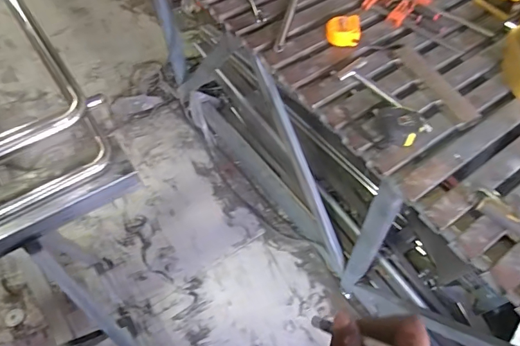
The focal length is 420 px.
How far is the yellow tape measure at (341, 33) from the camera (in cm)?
103.6
